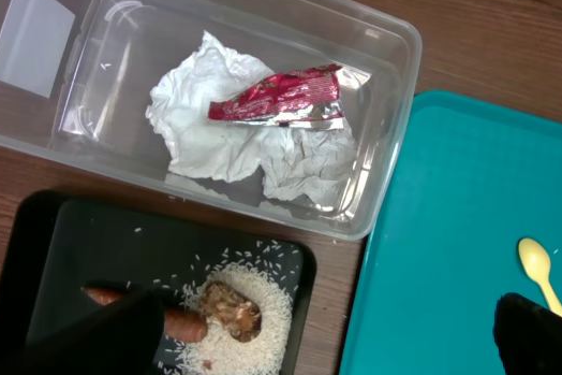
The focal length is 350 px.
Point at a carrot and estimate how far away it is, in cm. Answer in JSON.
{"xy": [185, 321], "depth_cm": 34.0}
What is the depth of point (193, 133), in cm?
33.3
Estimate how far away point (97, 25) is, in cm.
33.9
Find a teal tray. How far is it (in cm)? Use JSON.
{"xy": [506, 176], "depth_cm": 40.6}
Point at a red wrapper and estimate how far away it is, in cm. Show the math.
Position in the image: (292, 100)
Edge pixels: (275, 74), (275, 125)
Apparent size = 125 - 74 = 51 px
Real size ≈ 4.7 cm
Distance = focal length · real size / apparent size = 350 · 4.7 / 51 = 32.3 cm
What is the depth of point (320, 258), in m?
0.378
